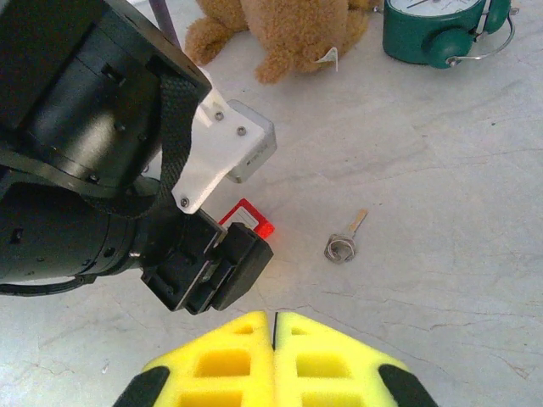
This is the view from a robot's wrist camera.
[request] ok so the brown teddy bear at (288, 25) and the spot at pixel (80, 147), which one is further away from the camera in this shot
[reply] brown teddy bear at (288, 25)
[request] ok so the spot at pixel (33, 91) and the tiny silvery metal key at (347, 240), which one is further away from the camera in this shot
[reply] tiny silvery metal key at (347, 240)
